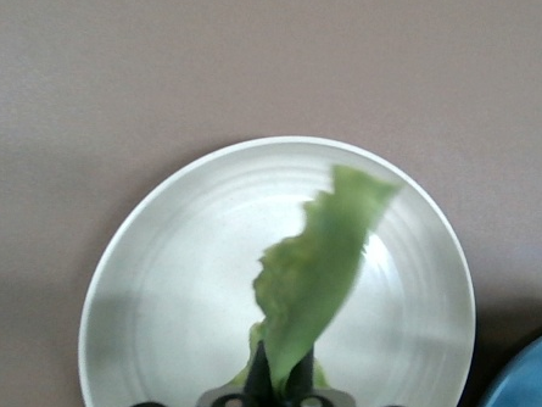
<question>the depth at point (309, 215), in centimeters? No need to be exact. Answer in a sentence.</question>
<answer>The range from the camera to point (309, 215) is 15 cm.</answer>
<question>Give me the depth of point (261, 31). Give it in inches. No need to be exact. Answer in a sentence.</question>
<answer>Along the camera's viewing axis, point (261, 31) is 10 in out.</answer>
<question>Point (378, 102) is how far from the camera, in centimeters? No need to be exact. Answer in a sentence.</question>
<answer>The camera is separated from point (378, 102) by 26 cm.</answer>
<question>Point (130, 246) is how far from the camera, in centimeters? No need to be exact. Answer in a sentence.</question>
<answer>Point (130, 246) appears at a camera distance of 22 cm.</answer>
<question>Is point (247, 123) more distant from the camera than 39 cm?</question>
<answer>no</answer>
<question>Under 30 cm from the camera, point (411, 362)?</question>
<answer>yes</answer>
